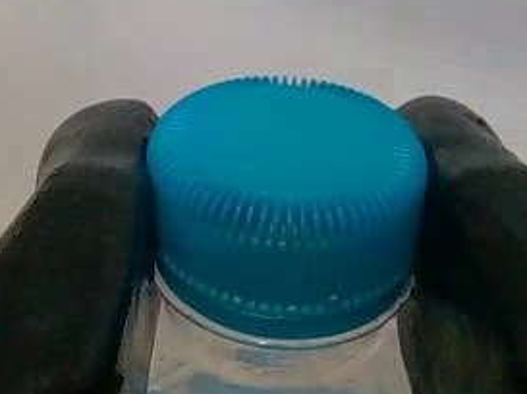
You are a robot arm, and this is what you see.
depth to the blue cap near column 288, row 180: 3 in
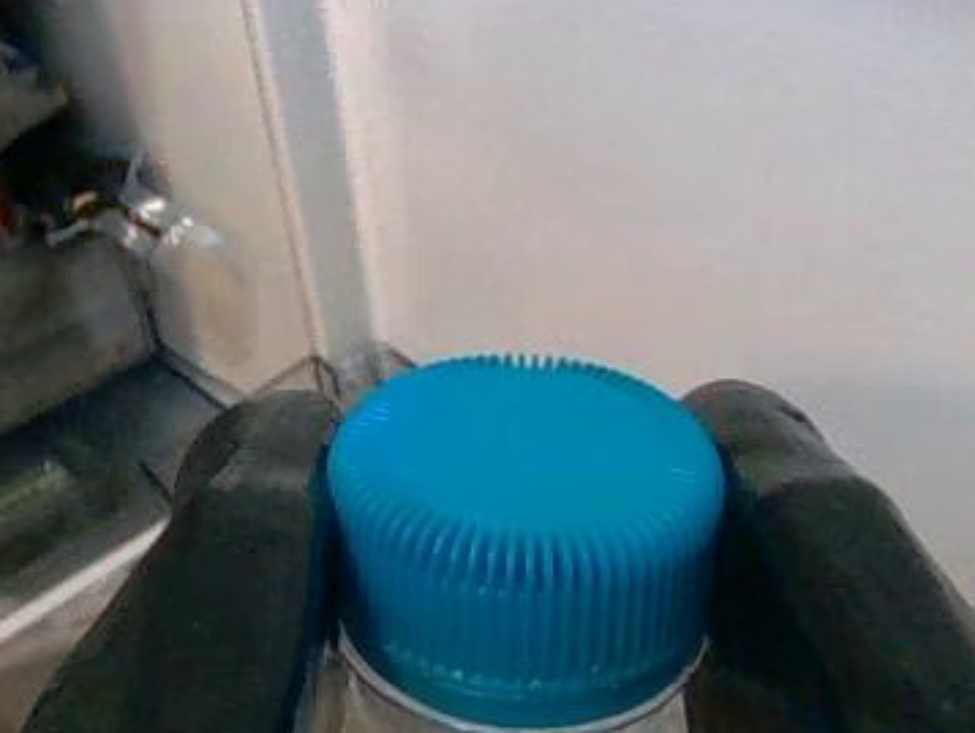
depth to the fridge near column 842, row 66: 9 in
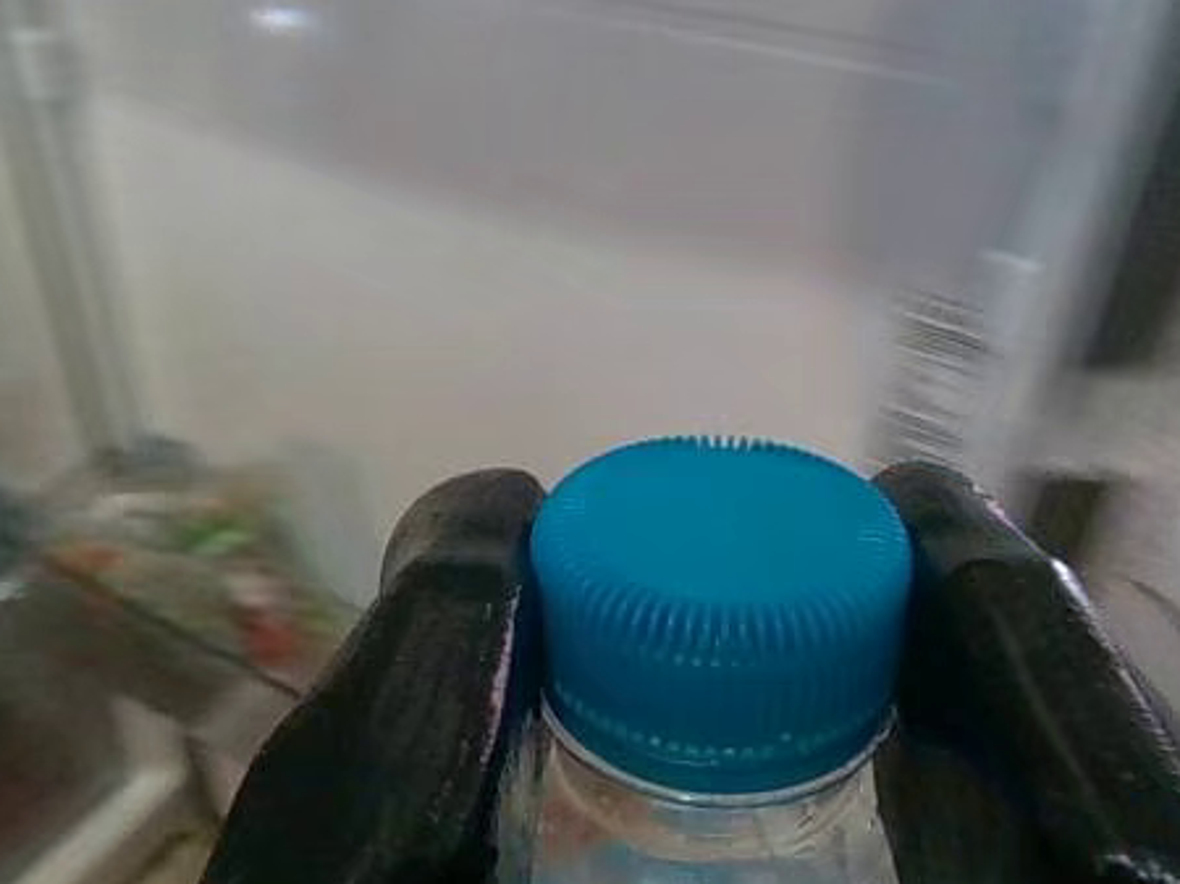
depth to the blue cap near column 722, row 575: 3 in
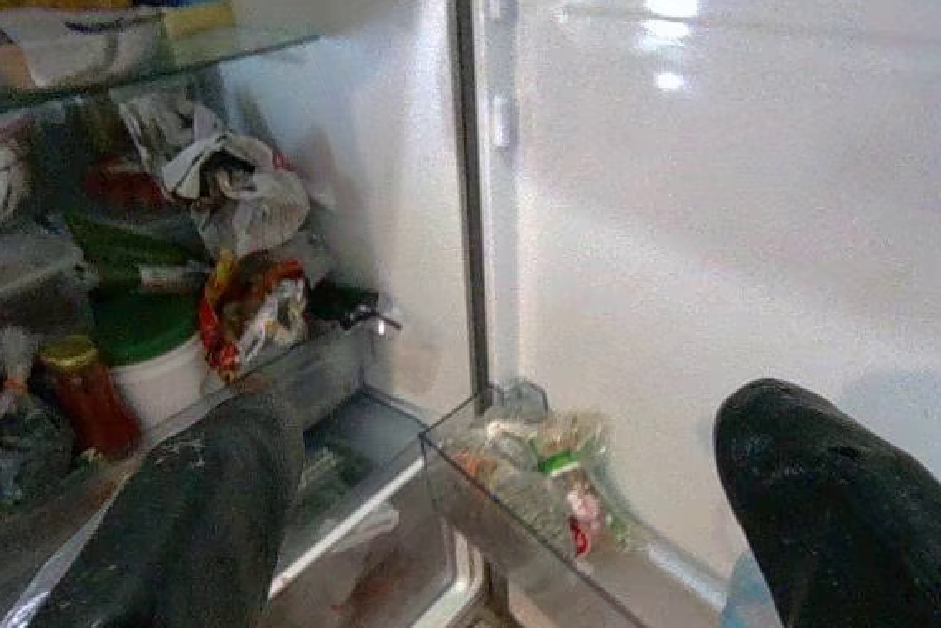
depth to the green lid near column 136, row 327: 22 in
